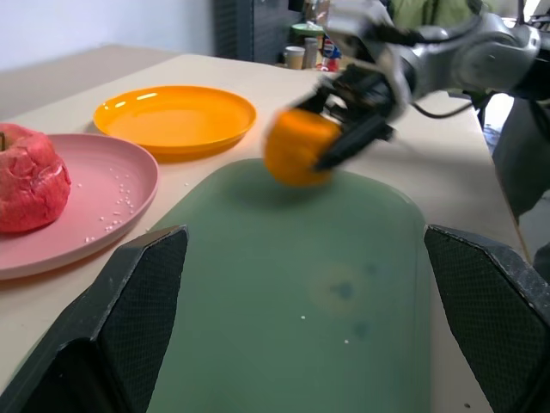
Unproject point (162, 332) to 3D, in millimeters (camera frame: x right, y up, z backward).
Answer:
(-26, -29, -79)

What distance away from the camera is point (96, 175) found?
327 mm

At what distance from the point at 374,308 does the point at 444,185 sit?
0.194 metres

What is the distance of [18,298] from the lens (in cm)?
21.4

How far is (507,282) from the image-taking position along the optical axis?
2.60 inches

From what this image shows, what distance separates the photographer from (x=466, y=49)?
0.303 metres

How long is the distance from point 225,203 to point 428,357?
19.5 centimetres

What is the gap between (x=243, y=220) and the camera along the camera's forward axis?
284mm

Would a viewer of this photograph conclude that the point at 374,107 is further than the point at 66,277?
Yes

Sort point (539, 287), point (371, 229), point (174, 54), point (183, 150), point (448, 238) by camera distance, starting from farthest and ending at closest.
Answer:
point (174, 54) > point (183, 150) > point (371, 229) > point (448, 238) > point (539, 287)

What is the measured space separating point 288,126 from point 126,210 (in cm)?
15.3

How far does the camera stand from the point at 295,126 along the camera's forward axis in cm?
27.7

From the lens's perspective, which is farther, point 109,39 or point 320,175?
point 109,39

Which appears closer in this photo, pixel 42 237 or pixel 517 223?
pixel 42 237

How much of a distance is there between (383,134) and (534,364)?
242 millimetres

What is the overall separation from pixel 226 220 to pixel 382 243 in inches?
5.04

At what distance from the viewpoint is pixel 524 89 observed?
32.1cm

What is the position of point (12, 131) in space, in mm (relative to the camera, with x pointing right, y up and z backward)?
(-193, 57, -247)

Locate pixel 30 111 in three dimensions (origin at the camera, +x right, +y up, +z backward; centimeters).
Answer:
(-34.0, 13.5, -46.6)

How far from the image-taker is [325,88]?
317 millimetres

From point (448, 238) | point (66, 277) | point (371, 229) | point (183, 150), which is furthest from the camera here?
point (183, 150)

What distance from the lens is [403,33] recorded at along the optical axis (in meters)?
0.284

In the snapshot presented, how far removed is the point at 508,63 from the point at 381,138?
0.145m
